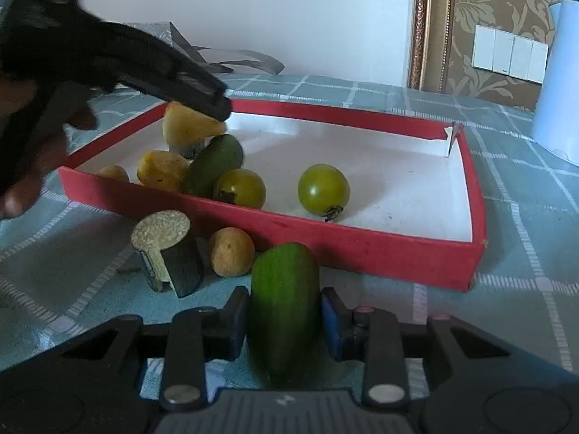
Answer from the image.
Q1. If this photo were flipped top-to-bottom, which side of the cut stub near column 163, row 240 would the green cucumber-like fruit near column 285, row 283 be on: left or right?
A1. Right

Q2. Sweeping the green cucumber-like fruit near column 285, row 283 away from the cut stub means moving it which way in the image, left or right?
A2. Right

